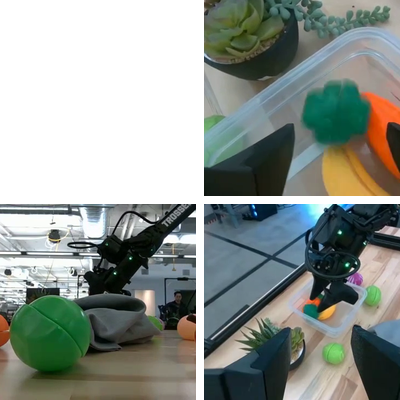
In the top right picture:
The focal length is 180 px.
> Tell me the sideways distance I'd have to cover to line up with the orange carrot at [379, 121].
0.030 m right
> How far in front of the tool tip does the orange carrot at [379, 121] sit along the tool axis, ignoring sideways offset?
approximately 0.020 m
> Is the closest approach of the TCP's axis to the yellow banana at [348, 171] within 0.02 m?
no
